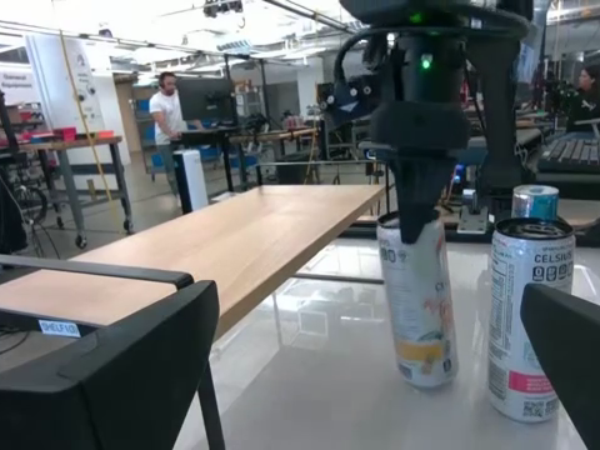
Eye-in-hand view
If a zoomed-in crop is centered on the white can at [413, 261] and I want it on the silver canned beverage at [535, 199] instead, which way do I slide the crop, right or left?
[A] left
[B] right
B
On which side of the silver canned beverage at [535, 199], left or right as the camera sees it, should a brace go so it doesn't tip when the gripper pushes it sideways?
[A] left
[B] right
B
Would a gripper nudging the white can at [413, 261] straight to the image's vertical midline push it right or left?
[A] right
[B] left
B
